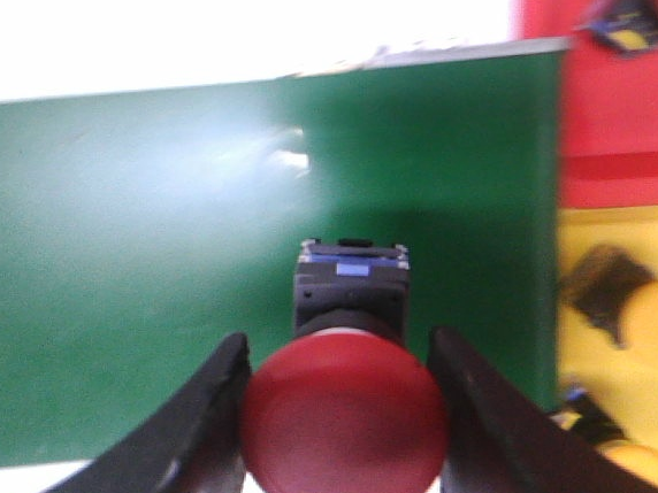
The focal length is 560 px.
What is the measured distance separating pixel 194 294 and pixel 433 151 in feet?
0.366

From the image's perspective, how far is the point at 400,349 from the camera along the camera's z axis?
0.101 m

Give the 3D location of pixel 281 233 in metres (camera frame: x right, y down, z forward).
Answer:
(-0.019, -0.005, 0.227)

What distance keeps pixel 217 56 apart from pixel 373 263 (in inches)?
7.60

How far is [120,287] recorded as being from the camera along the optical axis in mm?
231

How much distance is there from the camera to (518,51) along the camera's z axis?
21.4 cm

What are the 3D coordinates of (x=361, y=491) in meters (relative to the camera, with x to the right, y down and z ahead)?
(0.005, 0.040, 0.095)

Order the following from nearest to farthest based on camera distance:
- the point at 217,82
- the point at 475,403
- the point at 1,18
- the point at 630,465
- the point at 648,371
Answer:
the point at 475,403 < the point at 217,82 < the point at 630,465 < the point at 1,18 < the point at 648,371

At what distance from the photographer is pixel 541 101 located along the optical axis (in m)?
0.219

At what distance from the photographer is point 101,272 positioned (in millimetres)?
229

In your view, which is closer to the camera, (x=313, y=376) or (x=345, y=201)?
(x=313, y=376)

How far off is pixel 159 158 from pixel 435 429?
16.5 centimetres

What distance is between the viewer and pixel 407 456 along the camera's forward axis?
0.094 m

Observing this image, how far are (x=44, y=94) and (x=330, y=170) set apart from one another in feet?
0.369

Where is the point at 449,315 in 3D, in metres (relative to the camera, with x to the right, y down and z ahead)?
(0.050, 0.028, 0.235)

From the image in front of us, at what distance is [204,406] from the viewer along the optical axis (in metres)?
0.085

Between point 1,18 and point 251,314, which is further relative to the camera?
point 1,18

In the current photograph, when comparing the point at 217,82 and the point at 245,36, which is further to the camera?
the point at 245,36

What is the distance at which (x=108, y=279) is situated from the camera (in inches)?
9.06

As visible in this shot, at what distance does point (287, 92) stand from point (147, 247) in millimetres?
83

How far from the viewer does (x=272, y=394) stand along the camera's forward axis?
9.5 cm

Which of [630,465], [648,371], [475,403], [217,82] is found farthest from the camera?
[648,371]
